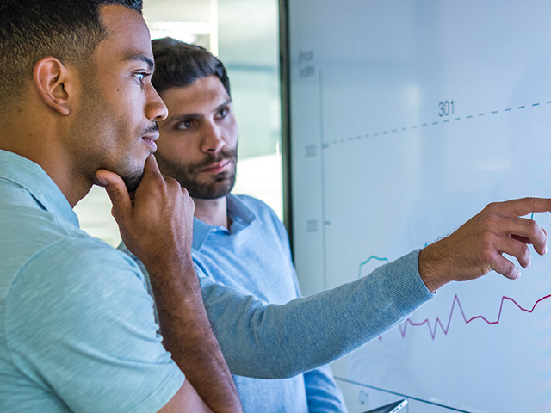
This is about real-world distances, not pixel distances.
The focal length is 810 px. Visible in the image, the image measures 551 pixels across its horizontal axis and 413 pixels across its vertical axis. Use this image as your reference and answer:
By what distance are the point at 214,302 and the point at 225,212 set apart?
0.35 m

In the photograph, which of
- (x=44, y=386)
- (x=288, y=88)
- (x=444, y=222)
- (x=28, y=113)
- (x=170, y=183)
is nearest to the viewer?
(x=44, y=386)

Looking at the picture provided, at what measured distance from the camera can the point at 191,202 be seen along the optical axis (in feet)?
4.04

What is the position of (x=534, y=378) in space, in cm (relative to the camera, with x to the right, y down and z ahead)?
(41, 27, 123)

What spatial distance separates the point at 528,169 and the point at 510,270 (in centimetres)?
34

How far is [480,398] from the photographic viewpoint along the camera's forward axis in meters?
1.36

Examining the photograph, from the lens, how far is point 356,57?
1.74 m

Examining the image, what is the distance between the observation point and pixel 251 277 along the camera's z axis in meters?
1.56

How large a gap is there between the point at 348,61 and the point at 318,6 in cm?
22

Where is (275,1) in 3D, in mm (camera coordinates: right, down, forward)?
(3, -528, 2086)

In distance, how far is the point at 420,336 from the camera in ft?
5.04

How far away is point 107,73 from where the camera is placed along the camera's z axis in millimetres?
965

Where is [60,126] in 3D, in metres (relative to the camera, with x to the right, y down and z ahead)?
(-0.24, -0.09, 0.95)

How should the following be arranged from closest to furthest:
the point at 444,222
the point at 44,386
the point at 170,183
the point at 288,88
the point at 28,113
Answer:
the point at 44,386 → the point at 28,113 → the point at 170,183 → the point at 444,222 → the point at 288,88

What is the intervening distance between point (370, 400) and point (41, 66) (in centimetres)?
110

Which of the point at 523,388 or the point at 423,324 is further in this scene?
the point at 423,324

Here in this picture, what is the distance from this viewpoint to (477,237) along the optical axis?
0.96 metres

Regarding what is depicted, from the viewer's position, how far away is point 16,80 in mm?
948

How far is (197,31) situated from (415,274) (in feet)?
4.40

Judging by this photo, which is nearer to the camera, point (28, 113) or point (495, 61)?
point (28, 113)

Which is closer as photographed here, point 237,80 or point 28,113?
point 28,113

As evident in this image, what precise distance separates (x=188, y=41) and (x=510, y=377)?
4.32 feet

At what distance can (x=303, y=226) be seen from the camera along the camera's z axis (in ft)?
6.62
